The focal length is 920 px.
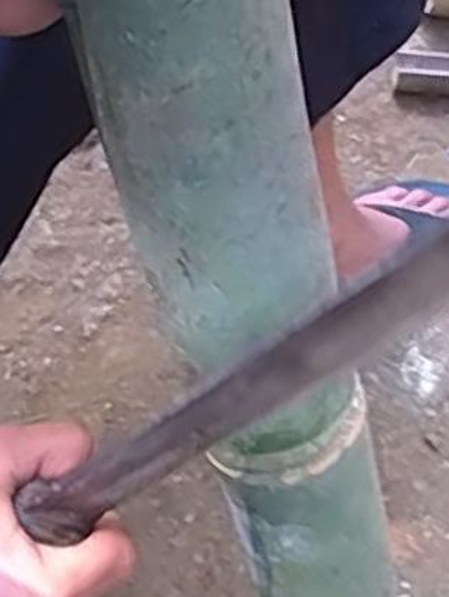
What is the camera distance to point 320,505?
0.35 metres

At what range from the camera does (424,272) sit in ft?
0.87

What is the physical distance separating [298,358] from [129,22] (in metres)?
0.12

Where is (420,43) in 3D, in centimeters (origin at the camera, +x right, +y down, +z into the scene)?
(20.8, -27.2, 96.4)

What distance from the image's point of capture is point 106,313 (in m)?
0.77

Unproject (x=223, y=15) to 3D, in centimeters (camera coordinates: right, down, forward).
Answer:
(0.0, -7.4, 23.6)

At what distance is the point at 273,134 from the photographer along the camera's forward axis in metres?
0.26

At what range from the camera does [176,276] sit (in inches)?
11.40

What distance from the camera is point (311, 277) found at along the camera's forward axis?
0.30m

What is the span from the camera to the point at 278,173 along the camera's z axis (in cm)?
27.2

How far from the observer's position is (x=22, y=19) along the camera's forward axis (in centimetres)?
27.9

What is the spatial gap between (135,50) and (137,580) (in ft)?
1.64

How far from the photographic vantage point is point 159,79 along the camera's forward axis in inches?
9.61

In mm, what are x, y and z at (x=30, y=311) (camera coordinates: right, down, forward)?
(-163, 10, 778)
